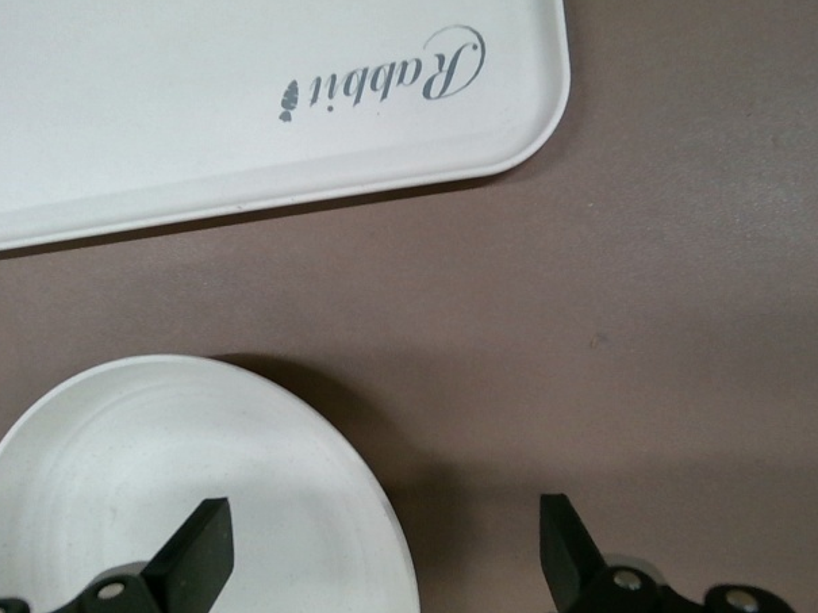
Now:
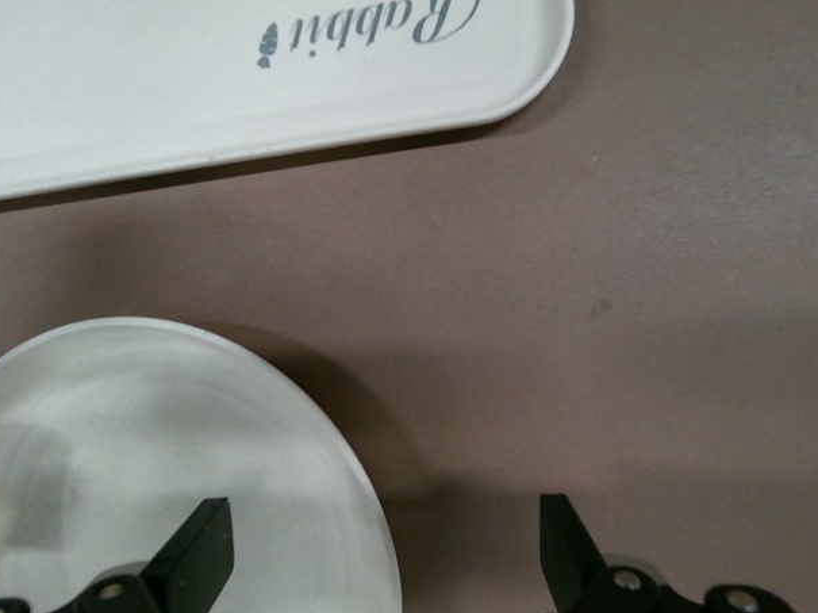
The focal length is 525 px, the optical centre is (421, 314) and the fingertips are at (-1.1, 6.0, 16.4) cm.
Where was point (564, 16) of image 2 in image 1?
[561, 77]
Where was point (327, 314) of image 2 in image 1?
[343, 342]
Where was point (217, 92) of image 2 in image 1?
[242, 144]
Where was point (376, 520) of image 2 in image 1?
[385, 513]
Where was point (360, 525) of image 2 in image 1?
[369, 517]
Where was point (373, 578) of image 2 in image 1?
[385, 565]
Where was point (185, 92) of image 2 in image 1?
[214, 144]
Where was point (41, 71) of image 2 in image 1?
[80, 123]
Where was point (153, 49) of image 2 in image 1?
[183, 104]
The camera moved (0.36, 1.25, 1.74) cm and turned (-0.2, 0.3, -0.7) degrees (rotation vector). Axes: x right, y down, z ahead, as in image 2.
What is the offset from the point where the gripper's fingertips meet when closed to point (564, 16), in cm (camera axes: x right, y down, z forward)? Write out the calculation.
In image 1: (561, 77)
Lens distortion: small
Without the rotation = (561, 77) rotated by (0.2, -0.3, 0.7) degrees = (561, 77)
Parallax in y = 77 - 16 = 61 px
Pixels from centre = 77 - 314 = -237 px
Depth = (focal length · move down - pixels from centre · move ahead) / parallax = (525 · 1.25 - (-237) · 1.74) / 61 = (656.25 - (-412.38)) / 61 = 1068.63 / 61 = 17.5 cm
Right of the camera = (x - centre x) · depth / focal length = (564 - 421) · 17.5 / 525 = 4.8 cm
Down from the camera = (y - centre y) · depth / focal length = (16 - 314) · 17.5 / 525 = -9.9 cm
From the fingertips = (right, down, depth) - fingertips = (4.8, -9.9, 17.5) - (-1.1, 6.0, 16.4) = (5.9, -15.9, 1.1) cm
Between the fingers? no
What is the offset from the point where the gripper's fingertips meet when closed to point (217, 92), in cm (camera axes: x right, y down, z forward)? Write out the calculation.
In image 1: (242, 144)
Lens distortion: small
Without the rotation = (242, 144) rotated by (0.2, -0.3, 0.7) degrees = (241, 139)
Parallax in y = 139 - 92 = 47 px
Pixels from centre = 139 - 314 = -175 px
Depth = (focal length · move down - pixels from centre · move ahead) / parallax = (525 · 1.25 - (-175) · 1.74) / 47 = (656.25 - (-304.5)) / 47 = 960.75 / 47 = 20.4 cm
Right of the camera = (x - centre x) · depth / focal length = (217 - 421) · 20.4 / 525 = -7.9 cm
Down from the camera = (y - centre y) · depth / focal length = (92 - 314) · 20.4 / 525 = -8.6 cm
From the fingertips = (right, down, depth) - fingertips = (-7.9, -8.6, 20.4) - (-1.1, 6.0, 16.4) = (-6.8, -14.6, 4.0) cm
Between the fingers? no
